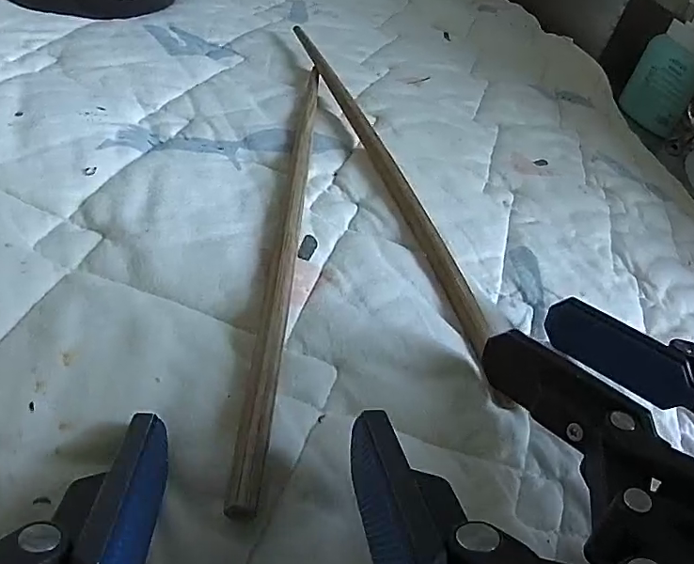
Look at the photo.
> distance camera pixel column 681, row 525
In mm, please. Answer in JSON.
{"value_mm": 102}
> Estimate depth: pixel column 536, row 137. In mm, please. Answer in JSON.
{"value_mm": 342}
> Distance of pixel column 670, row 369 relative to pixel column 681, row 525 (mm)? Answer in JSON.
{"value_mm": 73}
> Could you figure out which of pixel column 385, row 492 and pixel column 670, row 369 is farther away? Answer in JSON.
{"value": "pixel column 670, row 369"}
